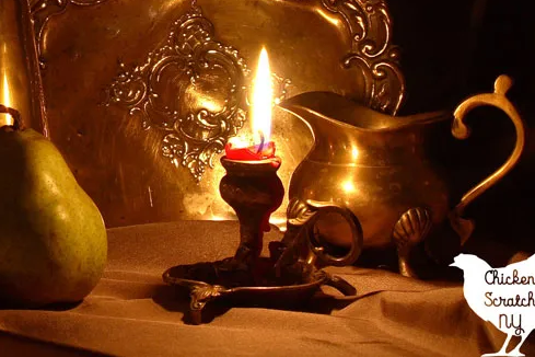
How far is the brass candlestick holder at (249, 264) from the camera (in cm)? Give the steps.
Opposite edges: (166, 284), (352, 285)
Physical size ≈ 8.9 cm
Size in pixels = sqrt((352 - 166)^2 + (285 - 284)^2) = 186 px
Focal length ≈ 2550 px
Depth = focal length * physical size / size in pixels = 2550 * 8.9 / 186 = 122.0 cm
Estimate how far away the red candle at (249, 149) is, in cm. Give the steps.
Opposite edges: (224, 149), (275, 152)
Physical size ≈ 2.4 cm
Size in pixels = sqrt((275 - 224)^2 + (152 - 149)^2) = 51 px
Depth = focal length * physical size / size in pixels = 2550 * 2.4 / 51 = 120.0 cm
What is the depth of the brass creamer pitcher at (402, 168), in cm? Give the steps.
Opposite edges: (294, 170), (512, 170)
Physical size ≈ 11.0 cm
Size in pixels = 512 - 294 = 218 px
Depth = focal length * physical size / size in pixels = 2550 * 11.0 / 218 = 128.7 cm
